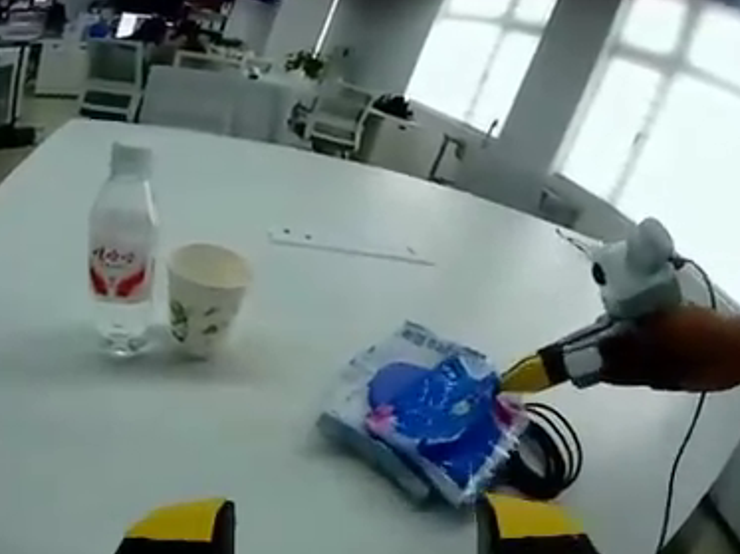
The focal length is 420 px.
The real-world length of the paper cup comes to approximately 9.4 centimeters.
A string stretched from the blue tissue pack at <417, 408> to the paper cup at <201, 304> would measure 19.8 centimeters.
